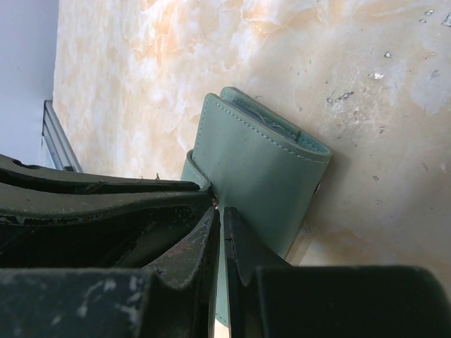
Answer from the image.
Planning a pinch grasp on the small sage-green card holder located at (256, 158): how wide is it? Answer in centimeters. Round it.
5 cm
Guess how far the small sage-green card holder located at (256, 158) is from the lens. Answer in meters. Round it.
Somewhere near 0.14 m.
